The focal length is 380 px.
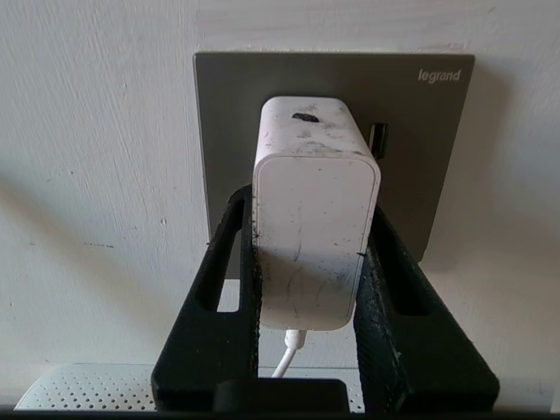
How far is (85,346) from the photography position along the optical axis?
188 millimetres

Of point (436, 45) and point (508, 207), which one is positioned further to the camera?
point (508, 207)

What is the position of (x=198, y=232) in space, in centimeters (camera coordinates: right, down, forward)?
(-3.4, 0.9, 15.7)

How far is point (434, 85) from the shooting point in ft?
0.401

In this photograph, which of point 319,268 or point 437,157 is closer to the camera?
point 319,268

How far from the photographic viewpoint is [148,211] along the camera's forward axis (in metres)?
0.152

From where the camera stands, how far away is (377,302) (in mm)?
84

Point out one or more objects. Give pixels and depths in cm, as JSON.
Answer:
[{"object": "socket", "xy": [233, 100], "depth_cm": 12.2}, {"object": "adapter", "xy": [315, 234], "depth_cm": 9.6}]

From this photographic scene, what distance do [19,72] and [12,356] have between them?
147mm

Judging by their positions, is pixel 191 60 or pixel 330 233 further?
pixel 191 60

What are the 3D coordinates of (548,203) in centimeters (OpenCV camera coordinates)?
(10.9, -0.3, 15.8)

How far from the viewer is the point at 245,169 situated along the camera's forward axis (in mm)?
134

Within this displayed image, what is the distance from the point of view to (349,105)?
12.5 cm

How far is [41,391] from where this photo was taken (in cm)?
18.1

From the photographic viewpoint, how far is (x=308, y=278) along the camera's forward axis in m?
0.103

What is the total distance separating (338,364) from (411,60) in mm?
154

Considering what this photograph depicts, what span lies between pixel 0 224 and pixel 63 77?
2.80 inches

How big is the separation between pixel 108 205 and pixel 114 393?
0.098 m
